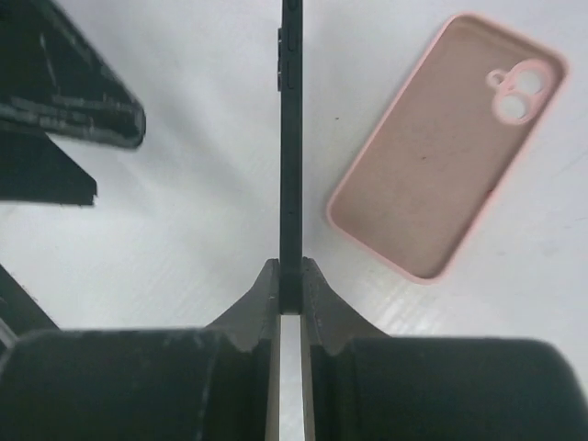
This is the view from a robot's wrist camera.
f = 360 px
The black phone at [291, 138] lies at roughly 12.5 centimetres from the camera.
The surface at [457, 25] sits 21.6 centimetres from the camera.
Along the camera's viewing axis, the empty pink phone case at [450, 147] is 20.7 centimetres out.
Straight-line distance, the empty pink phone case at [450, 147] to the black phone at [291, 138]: 12.4 centimetres.
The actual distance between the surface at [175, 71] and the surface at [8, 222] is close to 15.0 centimetres.
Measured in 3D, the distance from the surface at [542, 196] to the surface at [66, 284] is 29.1 centimetres.
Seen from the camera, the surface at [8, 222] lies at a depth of 23.6 centimetres.
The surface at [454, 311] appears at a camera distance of 19.8 centimetres.
